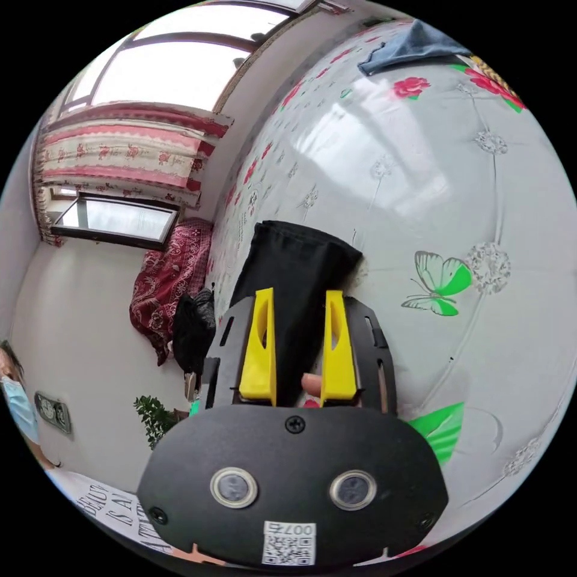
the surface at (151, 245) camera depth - 142.5cm
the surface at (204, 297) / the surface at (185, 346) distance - 30.6cm
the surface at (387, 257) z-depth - 15.7cm
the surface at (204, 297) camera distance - 93.9cm
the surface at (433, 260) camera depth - 11.6cm
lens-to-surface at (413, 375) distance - 11.4cm
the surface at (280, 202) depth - 39.9cm
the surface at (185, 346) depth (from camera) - 77.3cm
